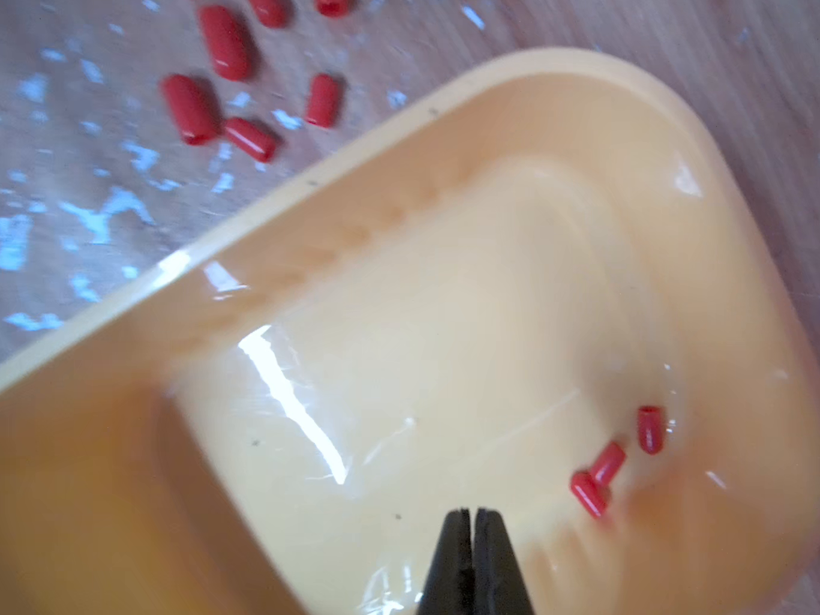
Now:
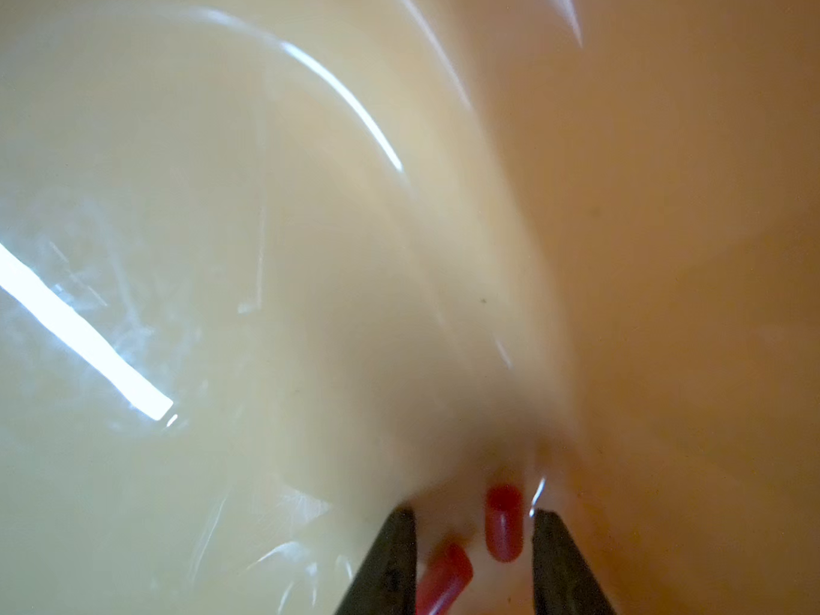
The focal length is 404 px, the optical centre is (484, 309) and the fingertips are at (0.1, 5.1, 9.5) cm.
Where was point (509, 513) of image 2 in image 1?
[652, 422]
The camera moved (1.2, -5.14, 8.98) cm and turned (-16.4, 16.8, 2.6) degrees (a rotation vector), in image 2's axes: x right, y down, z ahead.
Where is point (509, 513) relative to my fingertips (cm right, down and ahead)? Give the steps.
Same point in image 1: (652, 422)
Lens distortion: small
With the camera's turn undone = (652, 422) rotated by (16.4, -16.8, -2.6) degrees = (523, 295)
Shift in y = 295 - 513 = -218 px
Pixels from centre = 295 - 309 = -14 px
Depth = (focal length * move down - pixels from centre * move ahead) / shift = (404 * (-5.14) - (-14) * 8.98) / (-218) = (-2076.56 - (-125.72)) / (-218) = -1950.84 / (-218) = 8.9 cm
Right of the camera: about 0.6 cm
Down from the camera: about 4.2 cm
Offset = (right, down, depth) - fingertips = (0.6, 4.2, 8.9) - (0.1, 5.1, 9.5) = (0.5, -0.9, -0.6) cm
Between the fingers? maybe
